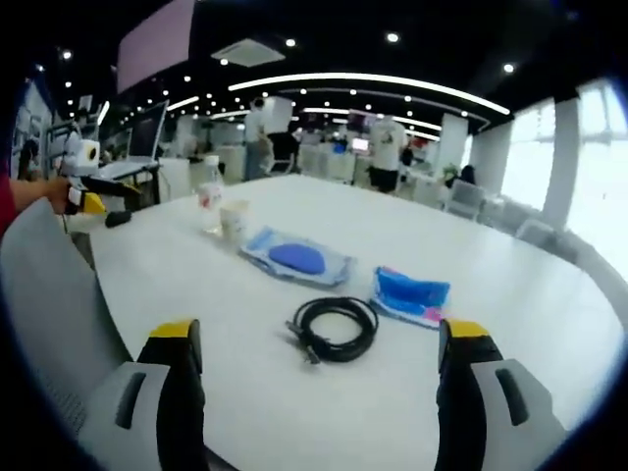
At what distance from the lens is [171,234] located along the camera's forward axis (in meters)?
0.413

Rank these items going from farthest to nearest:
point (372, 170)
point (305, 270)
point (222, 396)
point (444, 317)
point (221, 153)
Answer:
point (221, 153), point (372, 170), point (305, 270), point (444, 317), point (222, 396)

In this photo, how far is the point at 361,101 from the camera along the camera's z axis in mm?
5040

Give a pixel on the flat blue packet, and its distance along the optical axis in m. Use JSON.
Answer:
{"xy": [296, 261], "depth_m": 0.373}

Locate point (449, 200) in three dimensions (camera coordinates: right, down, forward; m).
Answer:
(1.684, -0.396, 2.260)

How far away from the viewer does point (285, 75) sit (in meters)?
3.696

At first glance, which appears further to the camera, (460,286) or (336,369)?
(460,286)

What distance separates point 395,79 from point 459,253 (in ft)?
14.087

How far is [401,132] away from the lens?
238.3cm

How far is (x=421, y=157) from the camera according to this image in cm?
505.3

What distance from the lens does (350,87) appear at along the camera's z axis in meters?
4.338

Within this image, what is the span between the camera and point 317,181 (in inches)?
47.27

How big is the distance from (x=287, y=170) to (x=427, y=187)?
2.126 meters

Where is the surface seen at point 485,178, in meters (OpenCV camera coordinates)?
(3.909, -1.254, 3.591)

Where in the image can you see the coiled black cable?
(334,327)

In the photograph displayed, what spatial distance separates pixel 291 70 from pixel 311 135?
188.7cm

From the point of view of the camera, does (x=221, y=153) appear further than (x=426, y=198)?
Yes

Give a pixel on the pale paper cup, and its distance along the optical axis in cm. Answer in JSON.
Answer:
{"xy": [232, 220], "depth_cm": 39.3}

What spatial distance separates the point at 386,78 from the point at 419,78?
69.3cm

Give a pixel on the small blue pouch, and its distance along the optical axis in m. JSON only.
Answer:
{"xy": [410, 295], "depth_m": 0.301}

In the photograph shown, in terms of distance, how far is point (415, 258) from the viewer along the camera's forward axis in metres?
0.454
